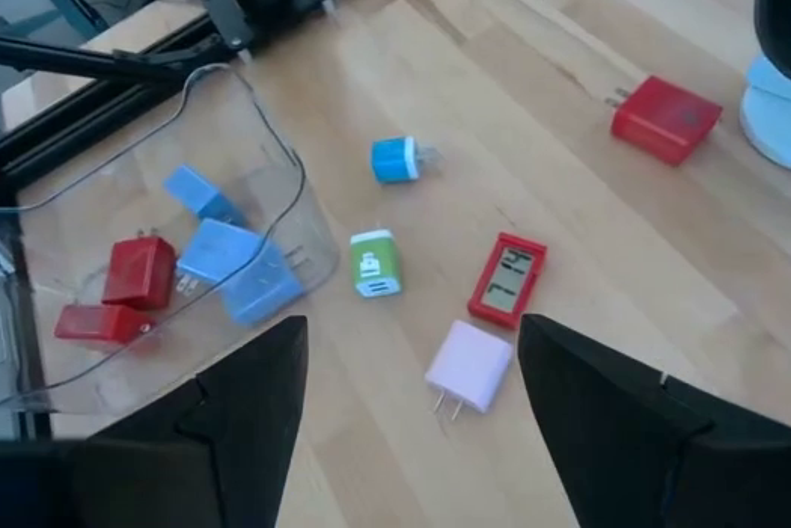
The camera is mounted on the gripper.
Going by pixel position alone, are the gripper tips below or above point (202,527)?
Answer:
above
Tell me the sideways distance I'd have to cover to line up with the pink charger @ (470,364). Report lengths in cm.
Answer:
5.0 centimeters to the right
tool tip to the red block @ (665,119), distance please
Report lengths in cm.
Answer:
32.9 centimeters
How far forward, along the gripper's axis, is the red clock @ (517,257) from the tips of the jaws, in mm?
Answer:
226 millimeters
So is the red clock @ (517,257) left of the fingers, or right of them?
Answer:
right
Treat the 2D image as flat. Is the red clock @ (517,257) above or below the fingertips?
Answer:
above
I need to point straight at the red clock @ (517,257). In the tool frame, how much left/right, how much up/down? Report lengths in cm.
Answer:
9.1 centimeters to the right / 6.7 centimeters down
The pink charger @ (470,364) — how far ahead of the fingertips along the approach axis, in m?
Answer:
0.168 meters
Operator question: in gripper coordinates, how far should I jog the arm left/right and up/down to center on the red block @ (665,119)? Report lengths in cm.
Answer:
19.7 centimeters to the right / 2.4 centimeters up
